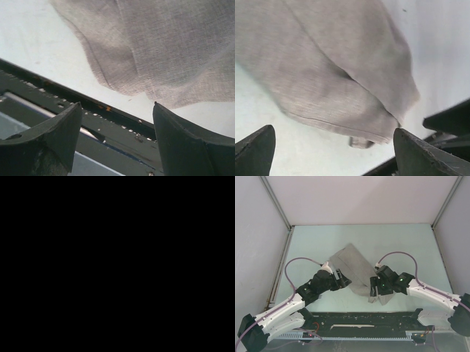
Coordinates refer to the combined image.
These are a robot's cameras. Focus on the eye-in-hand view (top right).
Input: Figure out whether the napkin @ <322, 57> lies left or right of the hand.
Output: Left.
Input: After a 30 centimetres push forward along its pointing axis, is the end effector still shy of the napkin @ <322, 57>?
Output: No.
